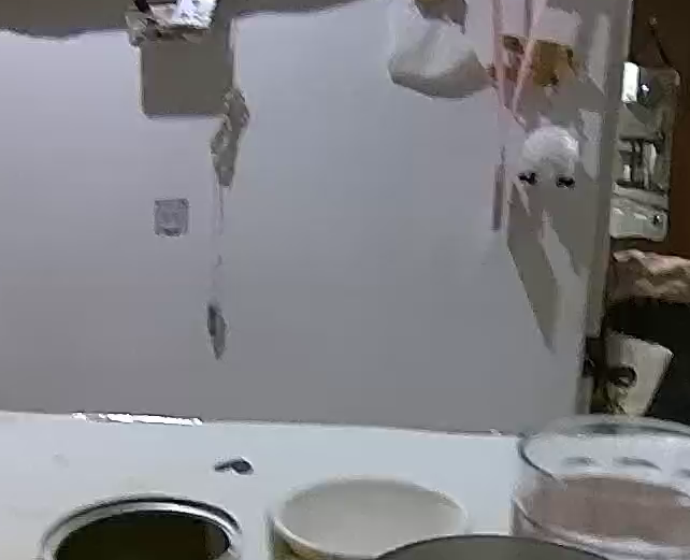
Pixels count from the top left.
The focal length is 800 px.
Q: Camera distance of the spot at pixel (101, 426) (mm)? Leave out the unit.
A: 620
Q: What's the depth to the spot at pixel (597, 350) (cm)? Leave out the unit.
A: 123.7
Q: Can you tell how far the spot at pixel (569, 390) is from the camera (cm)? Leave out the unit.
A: 120.1
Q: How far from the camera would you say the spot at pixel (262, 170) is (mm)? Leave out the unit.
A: 1201
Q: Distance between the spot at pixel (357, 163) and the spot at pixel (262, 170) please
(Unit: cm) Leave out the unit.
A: 14.2
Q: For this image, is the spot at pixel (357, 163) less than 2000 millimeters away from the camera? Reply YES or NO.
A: YES
